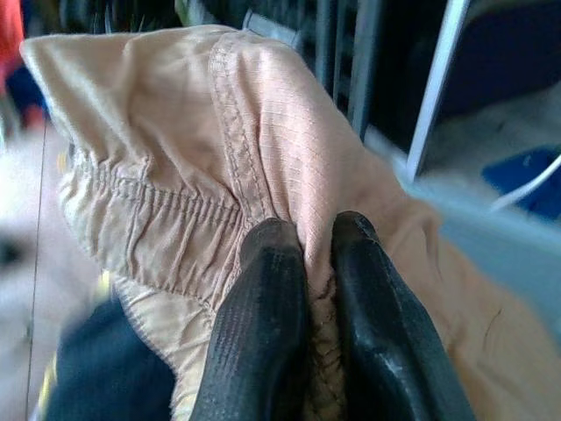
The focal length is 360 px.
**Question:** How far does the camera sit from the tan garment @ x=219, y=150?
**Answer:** 11.1 centimeters

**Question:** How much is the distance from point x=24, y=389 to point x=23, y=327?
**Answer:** 15.2 centimeters

